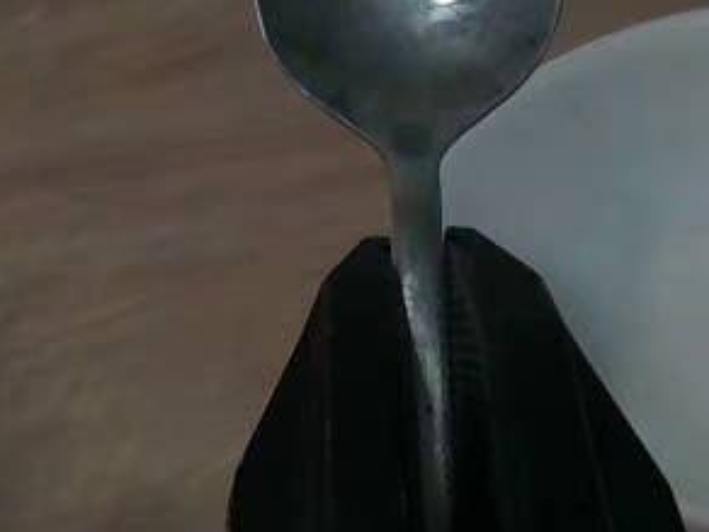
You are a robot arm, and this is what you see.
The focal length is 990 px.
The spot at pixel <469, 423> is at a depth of 8.0 centimeters.
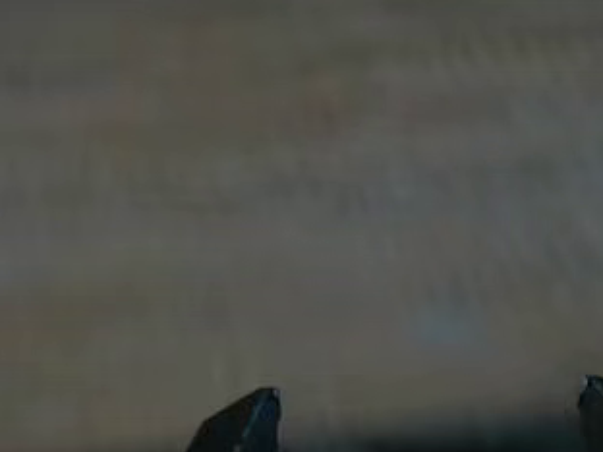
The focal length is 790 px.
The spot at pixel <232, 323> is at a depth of 24.6 centimeters.
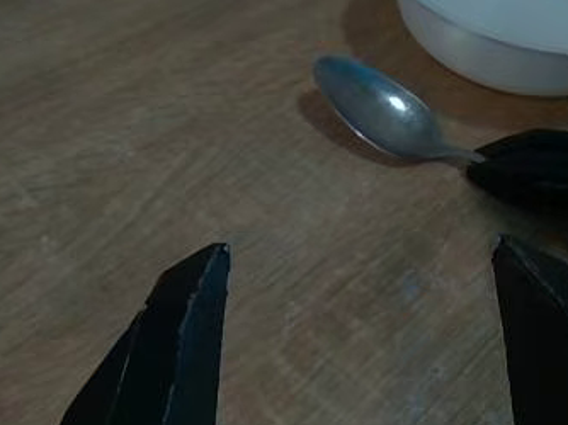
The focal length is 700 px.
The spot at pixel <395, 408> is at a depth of 21.7 centimeters.
